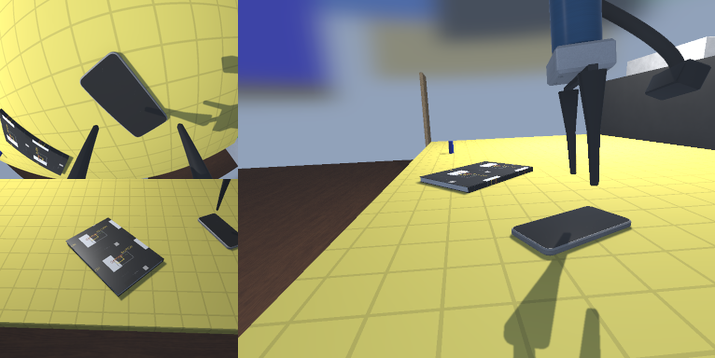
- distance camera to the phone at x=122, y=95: 169 mm
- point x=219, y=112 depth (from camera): 189 mm
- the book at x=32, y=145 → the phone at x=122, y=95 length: 293 mm
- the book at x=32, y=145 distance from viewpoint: 240 mm
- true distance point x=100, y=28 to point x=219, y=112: 282 mm
